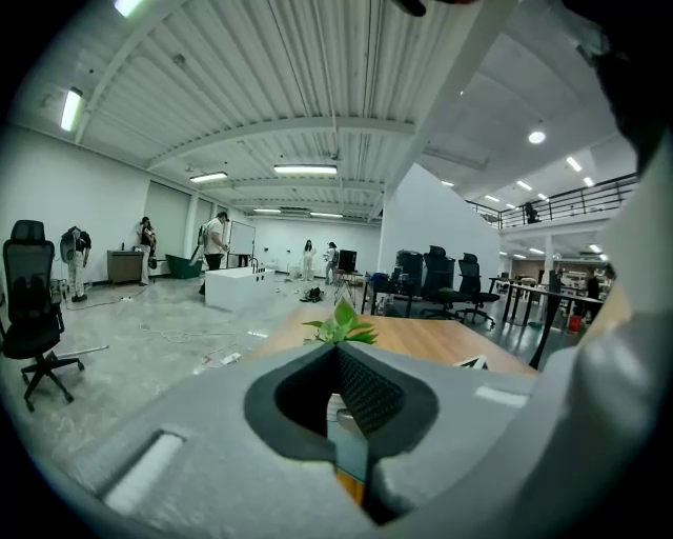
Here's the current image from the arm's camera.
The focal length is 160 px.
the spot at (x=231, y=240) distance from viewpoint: 3.79 m.
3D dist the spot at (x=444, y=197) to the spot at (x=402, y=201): 1.35 m.
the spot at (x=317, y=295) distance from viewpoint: 3.78 m.
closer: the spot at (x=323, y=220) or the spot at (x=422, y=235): The spot at (x=422, y=235).
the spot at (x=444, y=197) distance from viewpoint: 3.53 m.
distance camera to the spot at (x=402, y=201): 3.42 m.
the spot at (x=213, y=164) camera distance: 2.74 m.
